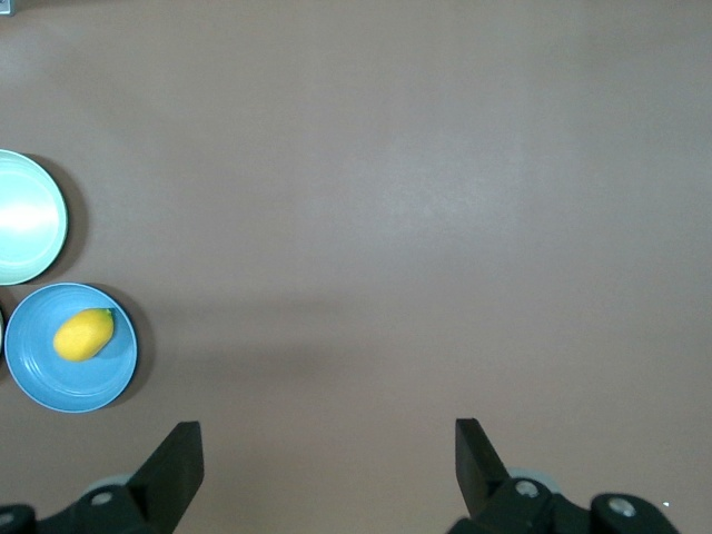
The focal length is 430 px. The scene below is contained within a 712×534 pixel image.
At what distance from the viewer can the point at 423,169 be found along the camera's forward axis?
0.628m

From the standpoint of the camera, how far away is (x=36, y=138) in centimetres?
64.0

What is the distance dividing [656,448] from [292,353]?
0.576 meters

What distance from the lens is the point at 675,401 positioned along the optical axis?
0.645 meters

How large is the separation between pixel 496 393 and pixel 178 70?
0.674m

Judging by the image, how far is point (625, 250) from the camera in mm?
629

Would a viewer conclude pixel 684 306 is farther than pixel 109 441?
No

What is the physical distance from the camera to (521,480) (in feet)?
0.362

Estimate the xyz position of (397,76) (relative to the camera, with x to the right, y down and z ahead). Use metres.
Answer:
(0.056, -0.278, 0.618)

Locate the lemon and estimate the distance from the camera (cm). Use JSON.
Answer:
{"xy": [83, 335], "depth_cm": 58.7}

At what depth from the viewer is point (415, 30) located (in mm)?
612

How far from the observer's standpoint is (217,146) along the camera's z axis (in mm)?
633

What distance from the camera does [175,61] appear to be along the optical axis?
62.5cm

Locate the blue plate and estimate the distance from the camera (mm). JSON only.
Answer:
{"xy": [45, 373], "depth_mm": 660}

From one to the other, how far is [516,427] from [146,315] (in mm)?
593

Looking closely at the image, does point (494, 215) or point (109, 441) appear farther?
point (109, 441)

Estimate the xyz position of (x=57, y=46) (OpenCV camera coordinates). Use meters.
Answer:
(-0.444, -0.328, 0.628)

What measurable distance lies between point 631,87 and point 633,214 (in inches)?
7.12
